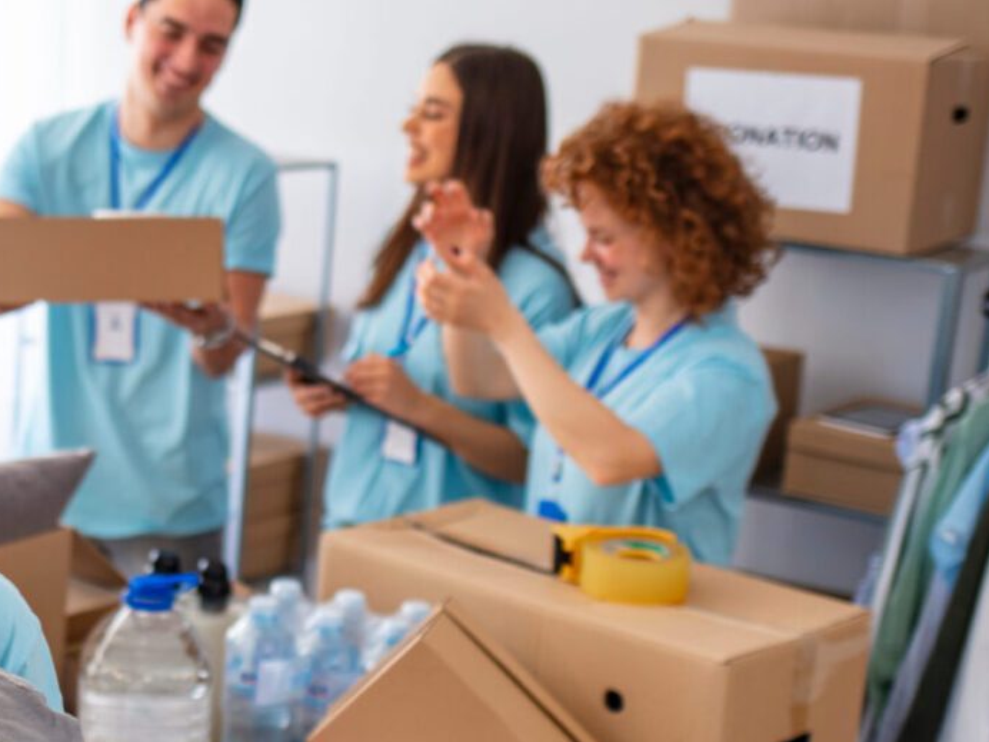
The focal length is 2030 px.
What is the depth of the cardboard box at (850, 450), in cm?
350.8
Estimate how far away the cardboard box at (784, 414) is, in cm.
383.0
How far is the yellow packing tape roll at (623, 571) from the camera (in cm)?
225.6
